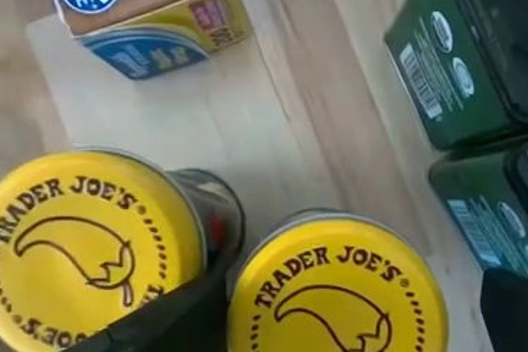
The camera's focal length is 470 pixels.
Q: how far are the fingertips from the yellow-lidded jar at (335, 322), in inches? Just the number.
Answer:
0.4
